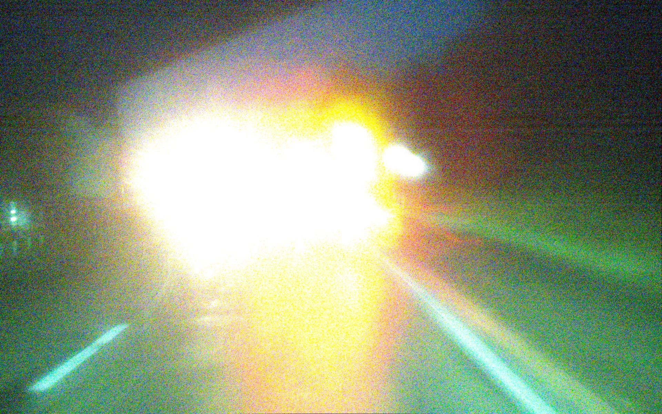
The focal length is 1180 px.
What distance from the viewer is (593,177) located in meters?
31.4

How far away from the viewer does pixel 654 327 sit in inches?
416

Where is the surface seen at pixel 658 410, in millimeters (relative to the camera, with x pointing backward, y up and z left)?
(-7196, -1255, -2005)

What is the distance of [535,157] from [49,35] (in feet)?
70.2

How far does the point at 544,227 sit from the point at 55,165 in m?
42.4

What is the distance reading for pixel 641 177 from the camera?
29461mm

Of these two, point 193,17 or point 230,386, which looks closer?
point 230,386

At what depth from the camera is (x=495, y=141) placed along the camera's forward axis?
5497cm

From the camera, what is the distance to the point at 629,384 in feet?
26.4

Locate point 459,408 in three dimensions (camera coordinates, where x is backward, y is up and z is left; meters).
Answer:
(-7.91, -1.37, -0.87)

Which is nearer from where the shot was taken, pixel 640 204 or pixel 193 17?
pixel 640 204

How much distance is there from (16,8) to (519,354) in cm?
2230

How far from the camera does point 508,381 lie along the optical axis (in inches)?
358

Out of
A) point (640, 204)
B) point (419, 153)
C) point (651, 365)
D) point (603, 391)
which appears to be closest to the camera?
point (603, 391)

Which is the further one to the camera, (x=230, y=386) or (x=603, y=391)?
(x=230, y=386)

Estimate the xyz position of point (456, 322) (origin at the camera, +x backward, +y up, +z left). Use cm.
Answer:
(-1275, -128, -138)

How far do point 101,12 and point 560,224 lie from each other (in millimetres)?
12808

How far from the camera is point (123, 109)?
4367 cm

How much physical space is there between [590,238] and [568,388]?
15173mm

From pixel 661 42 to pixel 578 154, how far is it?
405cm

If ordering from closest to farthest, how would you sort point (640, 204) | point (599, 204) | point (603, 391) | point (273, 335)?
point (603, 391) < point (273, 335) < point (640, 204) < point (599, 204)

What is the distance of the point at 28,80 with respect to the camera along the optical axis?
4134cm

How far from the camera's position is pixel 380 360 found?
1015 cm
